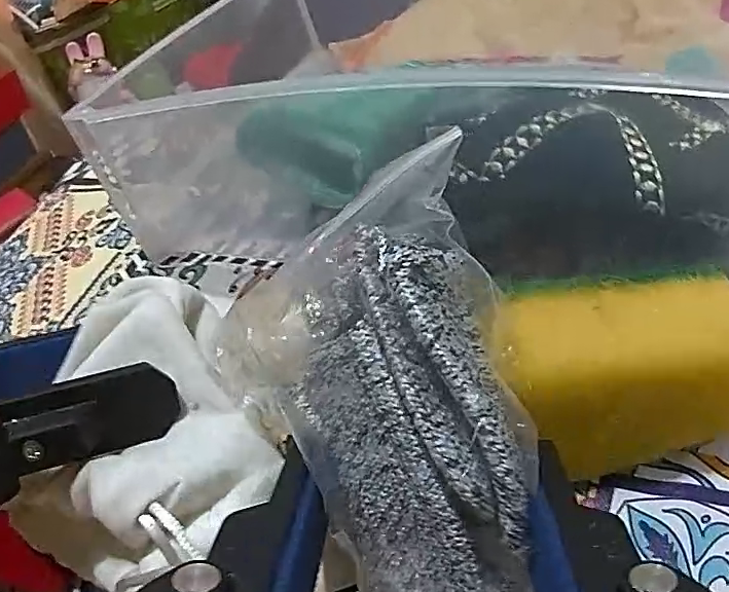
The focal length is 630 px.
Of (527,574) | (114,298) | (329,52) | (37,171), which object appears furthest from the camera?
(37,171)

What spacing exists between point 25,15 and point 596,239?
6.497ft

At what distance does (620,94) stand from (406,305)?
0.07 meters

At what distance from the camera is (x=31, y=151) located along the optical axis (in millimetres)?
1130

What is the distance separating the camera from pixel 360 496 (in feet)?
0.35

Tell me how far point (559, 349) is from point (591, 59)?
0.21 m

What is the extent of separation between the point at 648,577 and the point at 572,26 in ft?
0.85

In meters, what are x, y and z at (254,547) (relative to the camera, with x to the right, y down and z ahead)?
(-0.017, 0.037, 0.087)

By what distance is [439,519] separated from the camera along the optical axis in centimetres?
10.2

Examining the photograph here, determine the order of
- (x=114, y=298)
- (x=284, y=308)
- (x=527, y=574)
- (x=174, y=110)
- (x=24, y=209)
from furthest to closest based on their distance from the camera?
(x=24, y=209) → (x=174, y=110) → (x=114, y=298) → (x=284, y=308) → (x=527, y=574)

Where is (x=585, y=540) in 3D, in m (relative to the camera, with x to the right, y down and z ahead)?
(0.032, 0.036, 0.084)

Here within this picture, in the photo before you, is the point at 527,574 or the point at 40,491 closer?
the point at 527,574

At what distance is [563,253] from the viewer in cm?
16.9

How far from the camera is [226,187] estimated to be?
0.21 metres

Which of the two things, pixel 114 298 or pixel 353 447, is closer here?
pixel 353 447

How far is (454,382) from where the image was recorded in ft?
0.34

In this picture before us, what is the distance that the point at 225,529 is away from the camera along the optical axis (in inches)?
3.62

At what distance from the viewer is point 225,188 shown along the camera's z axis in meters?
0.21

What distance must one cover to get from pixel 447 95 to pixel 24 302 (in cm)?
24.7

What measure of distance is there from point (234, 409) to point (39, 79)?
187.4cm

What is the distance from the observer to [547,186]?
154mm

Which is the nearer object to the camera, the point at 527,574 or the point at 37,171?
the point at 527,574

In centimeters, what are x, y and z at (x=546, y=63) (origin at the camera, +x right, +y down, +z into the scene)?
(8.6, -11.3, 28.3)
